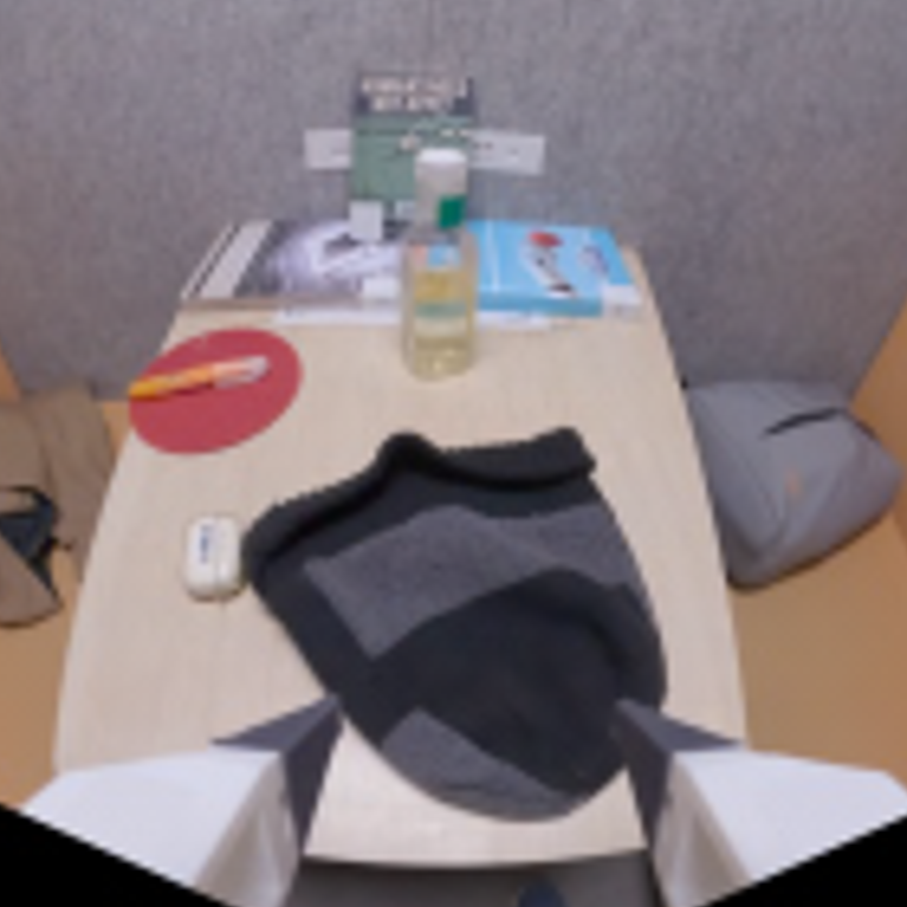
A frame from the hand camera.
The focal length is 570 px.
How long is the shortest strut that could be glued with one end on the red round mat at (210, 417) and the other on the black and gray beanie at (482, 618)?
Approx. 12.6cm
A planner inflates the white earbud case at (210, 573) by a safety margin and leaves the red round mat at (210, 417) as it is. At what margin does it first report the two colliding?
Approx. 9.9cm
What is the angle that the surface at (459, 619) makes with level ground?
Approx. 7 degrees
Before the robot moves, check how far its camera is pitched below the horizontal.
Approx. 47 degrees
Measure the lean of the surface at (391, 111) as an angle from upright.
Approx. 27 degrees
